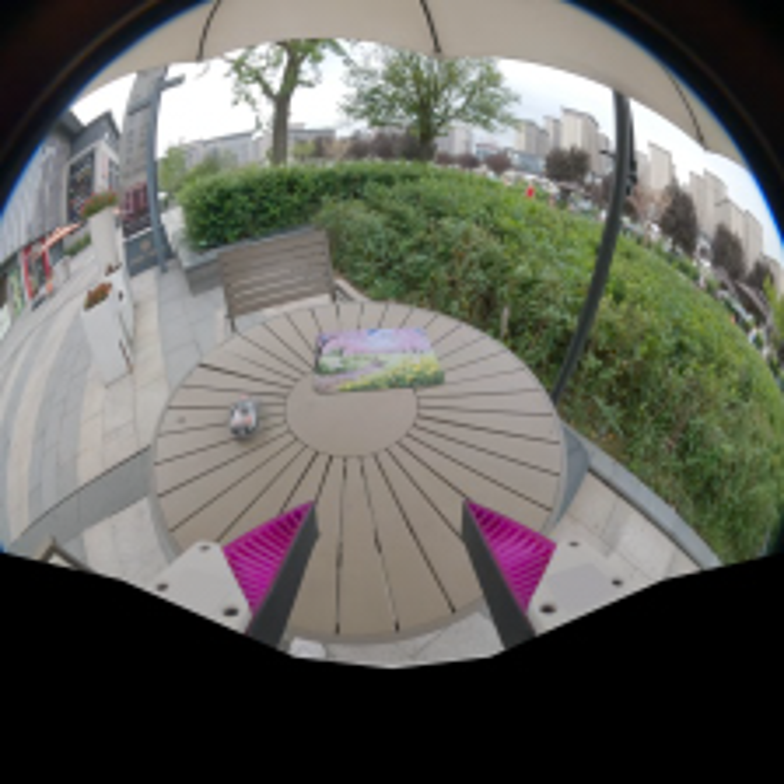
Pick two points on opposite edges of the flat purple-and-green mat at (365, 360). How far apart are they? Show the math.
Real size ≈ 26.2 cm
Edges: (316, 360), (435, 360)
Size in pixels = 435 - 316 = 119 px
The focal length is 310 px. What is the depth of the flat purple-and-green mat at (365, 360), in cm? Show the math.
Distance = focal length * real size / size in pixels = 310 * 26.2 / 119 = 68.3 cm
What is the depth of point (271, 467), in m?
0.454
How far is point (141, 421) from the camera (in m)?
1.444
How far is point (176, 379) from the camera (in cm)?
175.0
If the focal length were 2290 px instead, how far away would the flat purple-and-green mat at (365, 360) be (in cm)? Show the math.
Distance = focal length * real size / size in pixels = 2290 * 26.2 / 119 = 504.2 cm
